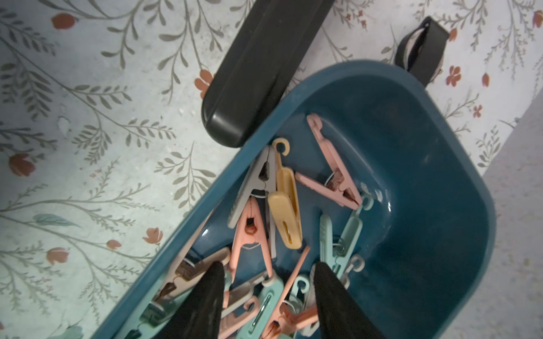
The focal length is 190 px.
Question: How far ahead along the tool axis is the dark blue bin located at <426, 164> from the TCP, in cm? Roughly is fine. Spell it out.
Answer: Four centimetres

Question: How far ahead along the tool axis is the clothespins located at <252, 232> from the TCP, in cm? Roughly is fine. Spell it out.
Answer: Four centimetres

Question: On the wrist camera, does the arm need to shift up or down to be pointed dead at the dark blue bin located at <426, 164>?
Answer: Up

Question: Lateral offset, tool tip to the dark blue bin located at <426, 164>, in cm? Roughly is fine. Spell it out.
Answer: Right: ten centimetres

